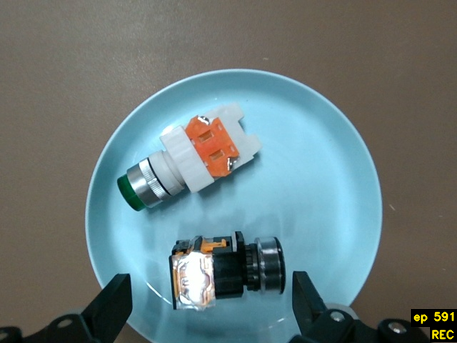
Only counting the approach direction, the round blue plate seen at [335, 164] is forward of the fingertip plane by 3 centimetres.
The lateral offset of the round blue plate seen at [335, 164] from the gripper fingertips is 8 centimetres to the right.
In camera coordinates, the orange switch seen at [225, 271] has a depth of 16 centimetres.
